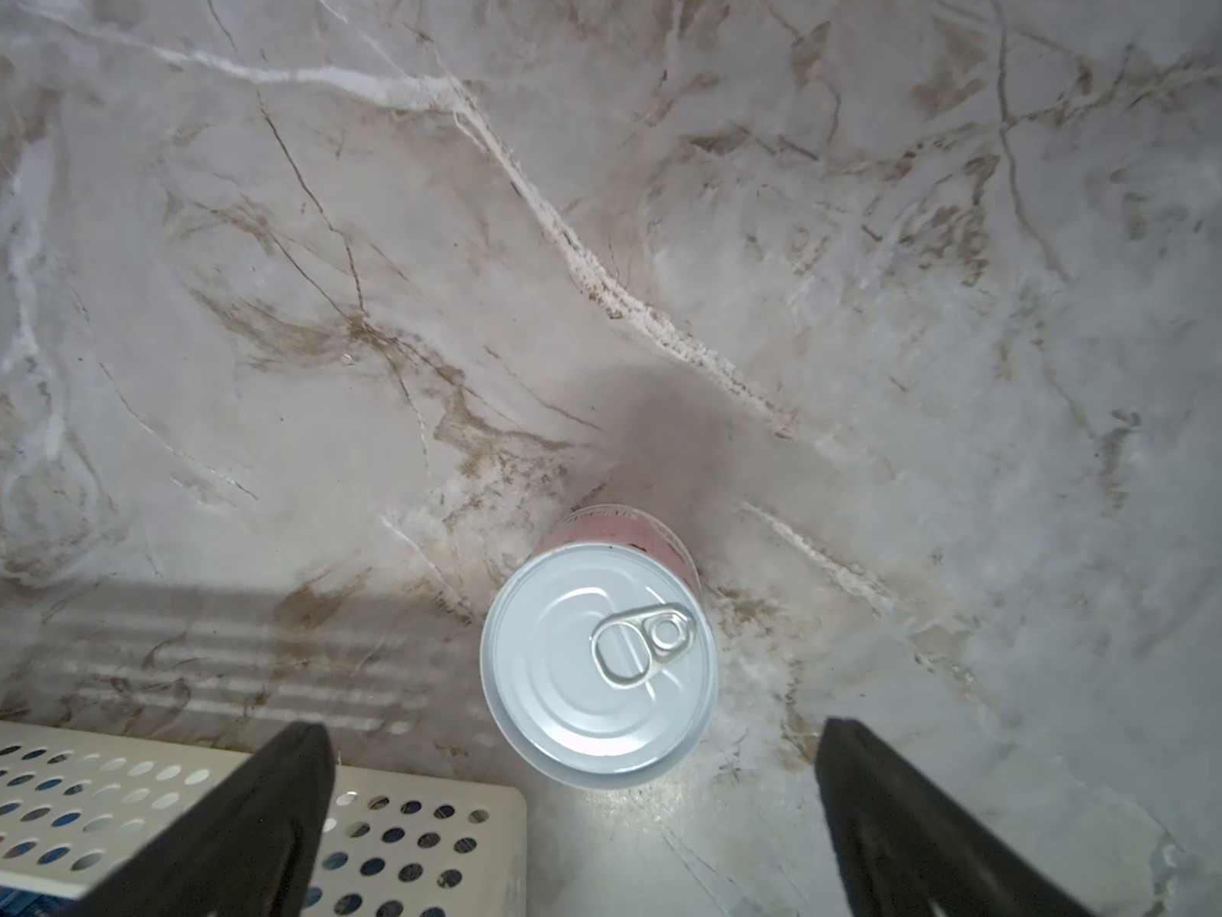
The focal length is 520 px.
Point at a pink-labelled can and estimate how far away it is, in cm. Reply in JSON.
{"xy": [596, 639], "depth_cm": 16.2}
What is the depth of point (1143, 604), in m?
0.193
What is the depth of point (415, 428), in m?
0.229
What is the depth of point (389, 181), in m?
0.223
